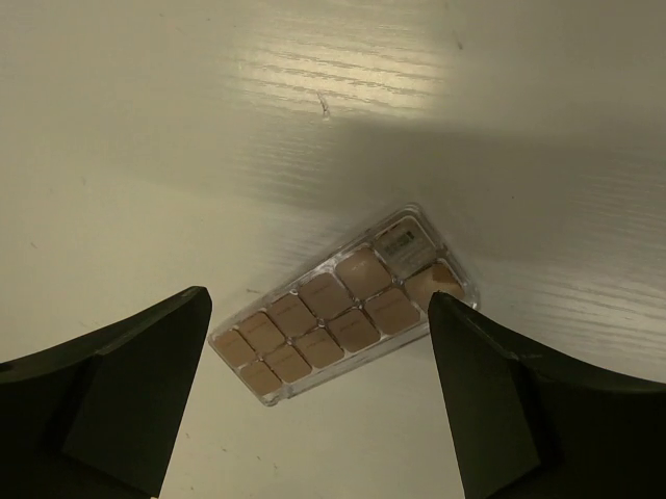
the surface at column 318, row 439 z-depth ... 0.235 metres
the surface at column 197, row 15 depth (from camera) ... 0.156 metres
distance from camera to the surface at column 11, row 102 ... 0.198 metres
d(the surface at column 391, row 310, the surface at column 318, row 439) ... 0.108 metres
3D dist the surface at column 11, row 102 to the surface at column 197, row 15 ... 0.115 metres
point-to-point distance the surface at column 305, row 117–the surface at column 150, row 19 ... 0.074 metres
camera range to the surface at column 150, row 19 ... 0.162 metres
